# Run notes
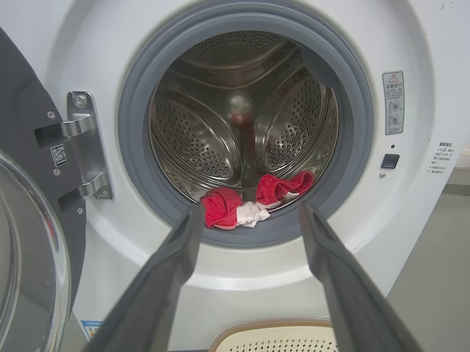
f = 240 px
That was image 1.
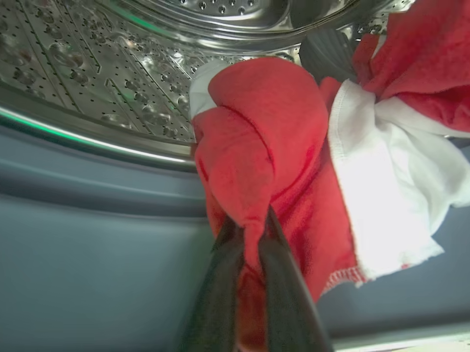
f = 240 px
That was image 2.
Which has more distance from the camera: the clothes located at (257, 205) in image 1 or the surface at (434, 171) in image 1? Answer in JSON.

{"estimate": "clothes located at (257, 205) in image 1"}

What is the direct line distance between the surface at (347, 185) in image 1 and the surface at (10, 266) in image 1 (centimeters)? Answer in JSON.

{"estimate_cm": 38.1}

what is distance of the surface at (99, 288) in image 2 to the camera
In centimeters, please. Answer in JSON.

{"estimate_cm": 10.0}

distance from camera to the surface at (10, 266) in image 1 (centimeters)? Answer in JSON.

{"estimate_cm": 20.2}

